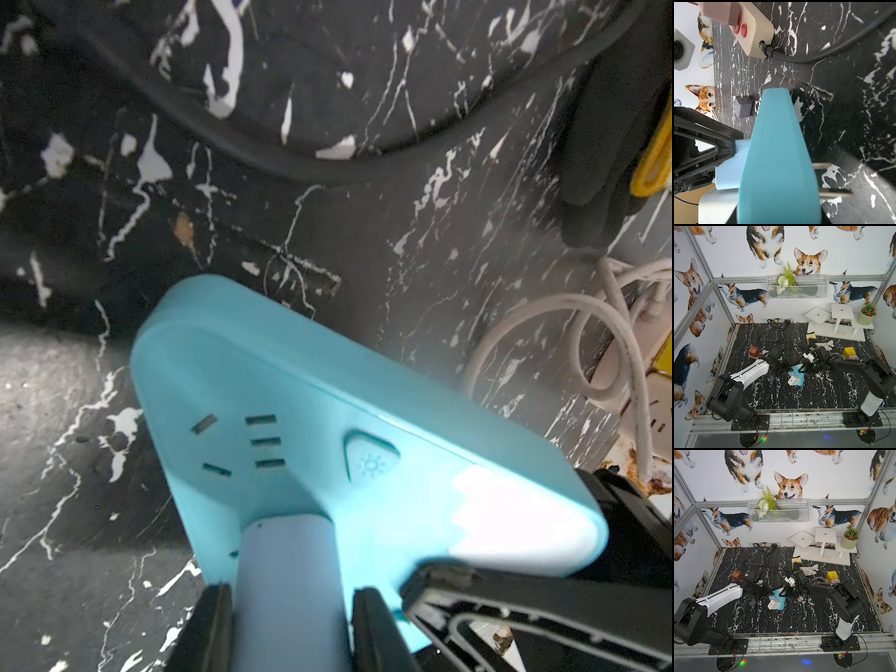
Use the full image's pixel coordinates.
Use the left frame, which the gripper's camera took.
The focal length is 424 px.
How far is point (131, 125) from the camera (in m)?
0.10
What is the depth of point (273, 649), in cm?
7.6
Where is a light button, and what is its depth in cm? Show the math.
Pixel: (371, 460)
Opposite edges: (346, 464), (388, 443)
Apparent size = √((388 - 346)² + (464 - 443)²) = 47 px
Actual size ≈ 1.1 cm
Depth = focal length × actual size / apparent size = 424 × 1.1 / 47 = 9.9 cm
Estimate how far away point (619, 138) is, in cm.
18.1
